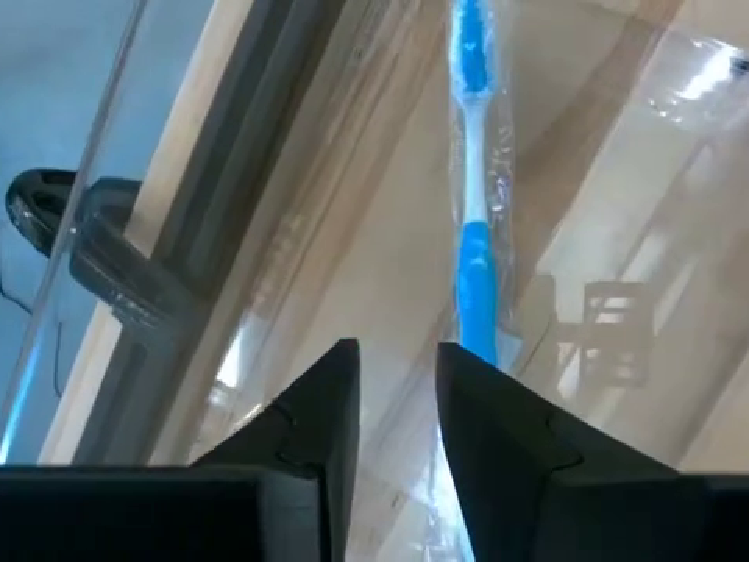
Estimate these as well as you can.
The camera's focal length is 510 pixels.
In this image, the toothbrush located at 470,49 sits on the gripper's right.
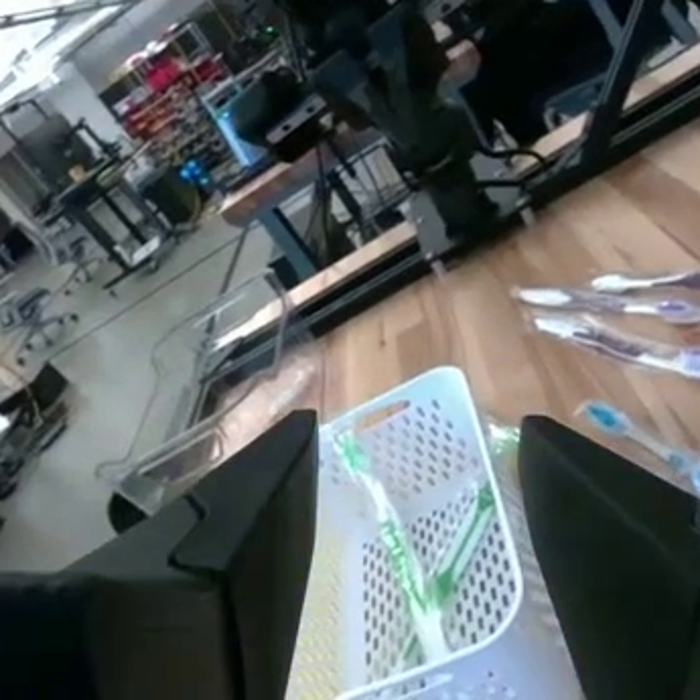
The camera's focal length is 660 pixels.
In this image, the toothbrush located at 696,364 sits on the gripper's right.
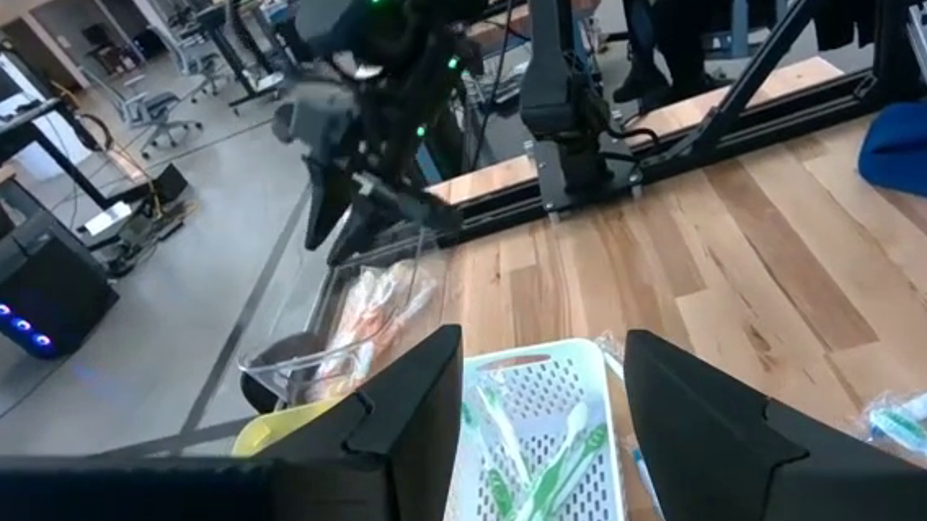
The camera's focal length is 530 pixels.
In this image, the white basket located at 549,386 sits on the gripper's right.
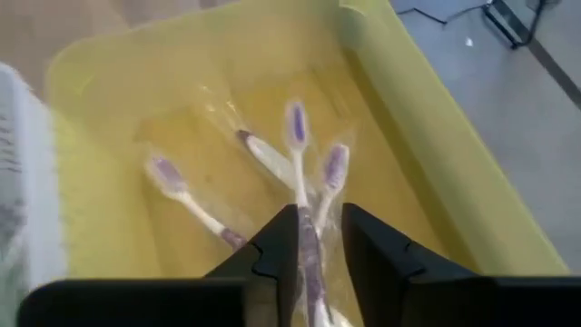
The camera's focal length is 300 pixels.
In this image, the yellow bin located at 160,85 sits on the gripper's left.
